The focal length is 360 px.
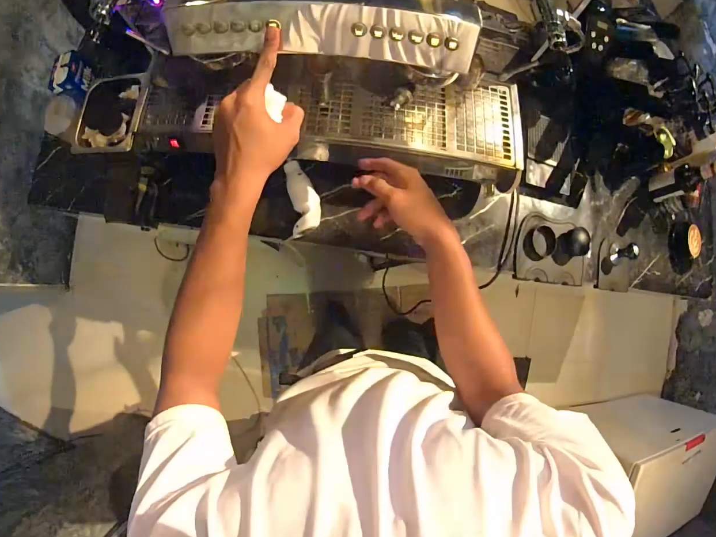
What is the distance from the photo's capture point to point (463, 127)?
561mm

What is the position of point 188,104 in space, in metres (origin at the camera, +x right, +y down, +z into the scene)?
(-0.290, -0.288, 0.523)

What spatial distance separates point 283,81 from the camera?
1.740 feet

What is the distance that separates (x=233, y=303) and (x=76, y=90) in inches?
25.51

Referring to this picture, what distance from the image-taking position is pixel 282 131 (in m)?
0.356

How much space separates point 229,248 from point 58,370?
6.944ft

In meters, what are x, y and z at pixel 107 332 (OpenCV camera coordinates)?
(-1.193, 0.337, 1.384)

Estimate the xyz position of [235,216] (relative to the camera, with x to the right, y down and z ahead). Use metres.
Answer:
(-0.125, -0.053, 0.345)

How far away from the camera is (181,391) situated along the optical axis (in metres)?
0.354

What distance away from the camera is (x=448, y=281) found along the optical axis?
1.408 feet

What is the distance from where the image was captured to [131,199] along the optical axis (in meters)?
0.651

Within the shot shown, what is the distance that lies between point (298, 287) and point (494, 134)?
45.51 inches

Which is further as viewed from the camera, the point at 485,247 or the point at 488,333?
the point at 485,247

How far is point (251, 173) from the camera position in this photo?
0.345 meters

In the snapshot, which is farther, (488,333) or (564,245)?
(564,245)

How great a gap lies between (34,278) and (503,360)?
1.956 metres

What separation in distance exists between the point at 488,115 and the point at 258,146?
43.2 cm

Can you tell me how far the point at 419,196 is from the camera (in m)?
0.421

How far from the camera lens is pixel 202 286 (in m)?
0.345

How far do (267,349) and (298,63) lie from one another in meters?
1.279
